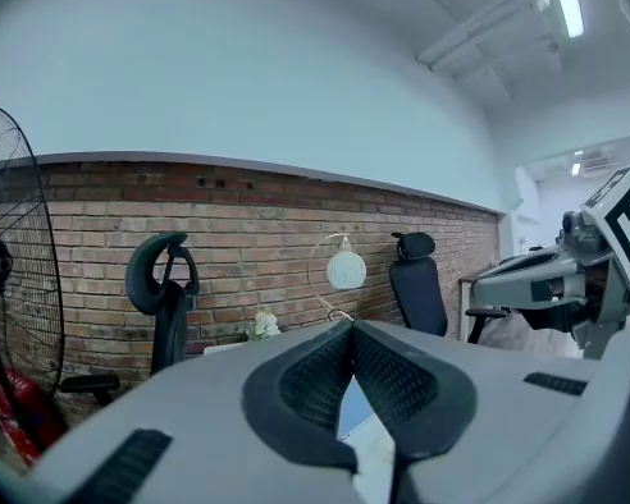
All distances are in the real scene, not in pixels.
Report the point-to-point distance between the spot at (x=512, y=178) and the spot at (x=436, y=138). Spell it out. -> Seventy-six inches.
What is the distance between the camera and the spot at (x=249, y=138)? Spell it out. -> Twenty-five inches.
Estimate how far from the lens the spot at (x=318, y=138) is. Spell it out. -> Thirty inches.
